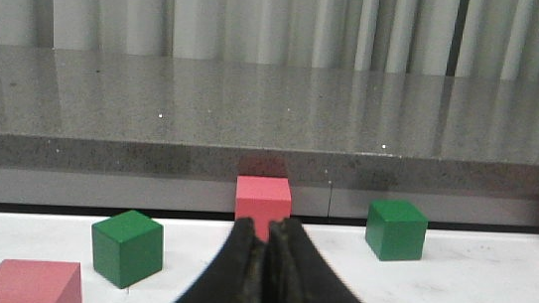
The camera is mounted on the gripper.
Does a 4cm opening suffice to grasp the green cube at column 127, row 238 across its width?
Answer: nope
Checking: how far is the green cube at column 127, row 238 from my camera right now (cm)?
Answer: Close to 44.6cm.
